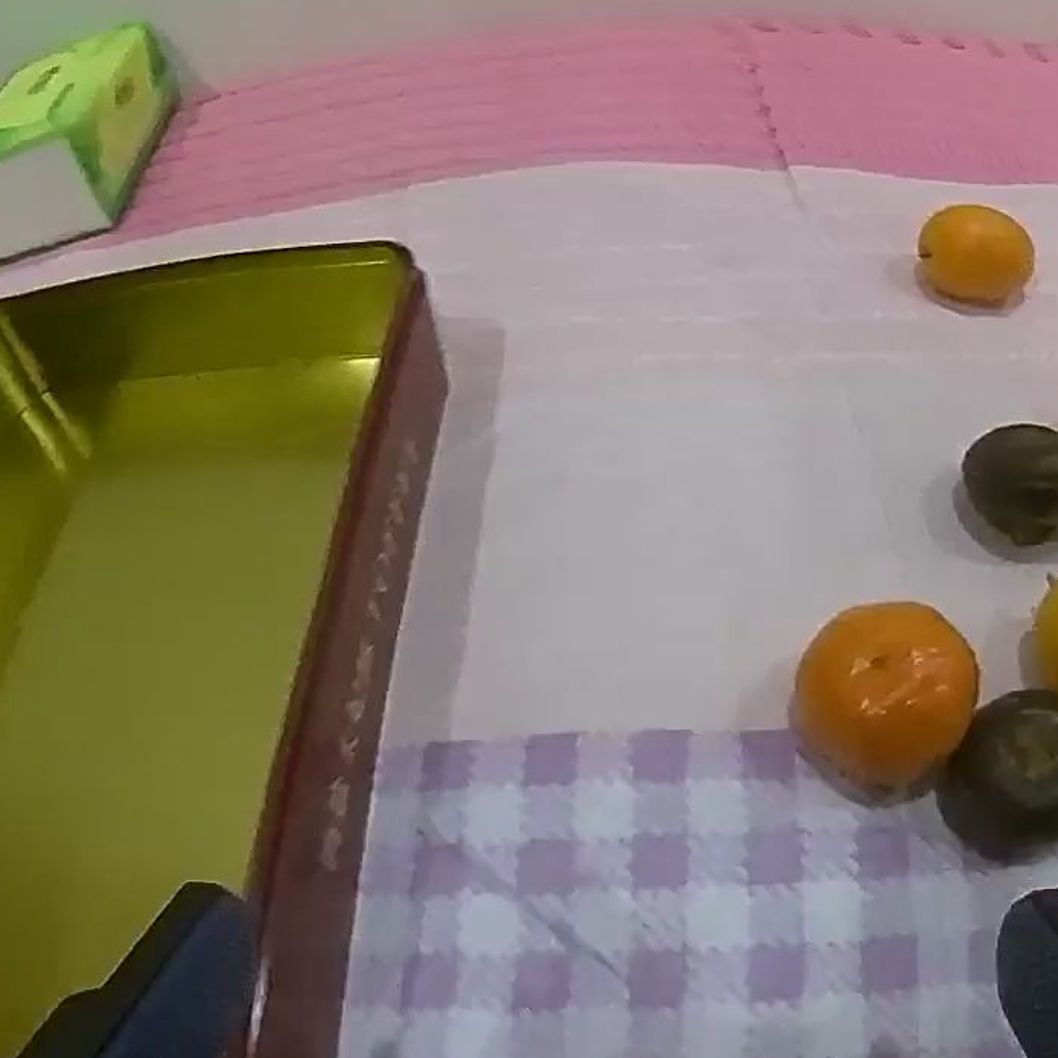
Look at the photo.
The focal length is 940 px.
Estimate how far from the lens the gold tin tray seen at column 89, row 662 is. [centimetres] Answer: 24.1 cm
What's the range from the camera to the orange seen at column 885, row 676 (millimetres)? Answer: 194 mm
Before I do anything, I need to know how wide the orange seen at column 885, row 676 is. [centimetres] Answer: 3.9 cm
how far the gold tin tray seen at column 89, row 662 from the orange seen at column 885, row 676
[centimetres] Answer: 21.5 cm
